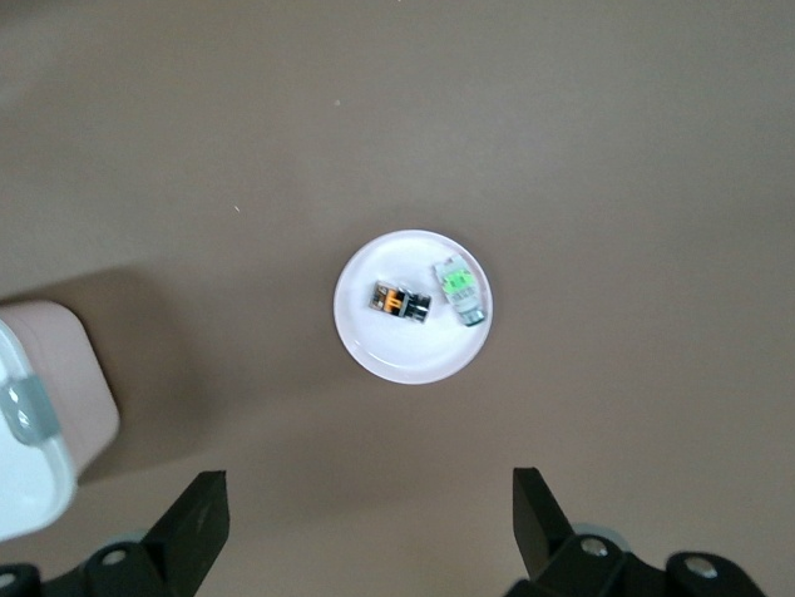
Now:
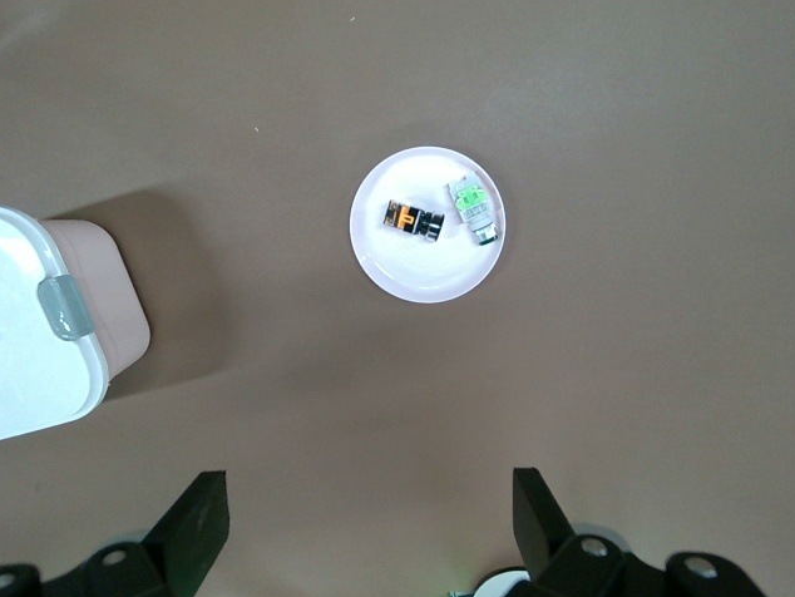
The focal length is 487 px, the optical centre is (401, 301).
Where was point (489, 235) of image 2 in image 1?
[476, 317]
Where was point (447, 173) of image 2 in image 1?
[432, 255]
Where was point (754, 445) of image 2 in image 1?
[732, 514]
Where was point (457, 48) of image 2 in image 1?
[442, 134]
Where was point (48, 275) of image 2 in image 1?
[10, 377]
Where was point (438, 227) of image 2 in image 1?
[425, 310]
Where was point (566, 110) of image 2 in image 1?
[549, 196]
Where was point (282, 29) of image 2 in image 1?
[265, 110]
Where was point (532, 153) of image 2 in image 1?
[517, 236]
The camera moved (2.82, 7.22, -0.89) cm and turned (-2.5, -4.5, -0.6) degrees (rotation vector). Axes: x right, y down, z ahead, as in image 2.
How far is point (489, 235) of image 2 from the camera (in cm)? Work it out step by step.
Same point in image 1: (476, 317)
Lens distortion: small
Without the rotation = (476, 317) rotated by (2.5, 4.5, 0.6) degrees = (516, 297)
Shift in y = 297 - 235 = 62 px
Pixels from centre = 297 - 301 = -4 px
Depth = (focal length * move down - pixels from centre * move ahead) / shift = (487 * 7.22 - (-4) * (-0.89)) / 62 = (3516.14 - 3.56) / 62 = 3512.58 / 62 = 56.7 cm
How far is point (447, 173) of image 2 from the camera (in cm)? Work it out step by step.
Same point in image 1: (432, 255)
Lens distortion: small
Without the rotation = (432, 255) rotated by (2.5, 4.5, 0.6) degrees = (472, 234)
Shift in y = 234 - 173 = 61 px
Pixels from centre = 234 - 301 = -67 px
Depth = (focal length * move down - pixels from centre * move ahead) / shift = (487 * 7.22 - (-67) * (-0.89)) / 61 = (3516.14 - 59.63) / 61 = 3456.51 / 61 = 56.7 cm
